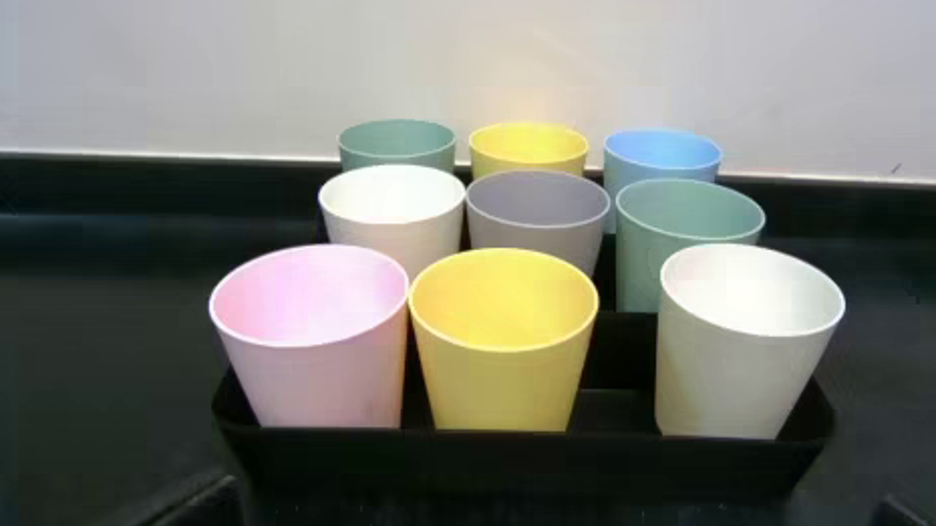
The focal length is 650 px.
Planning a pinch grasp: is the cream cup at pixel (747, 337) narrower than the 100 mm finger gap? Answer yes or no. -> yes
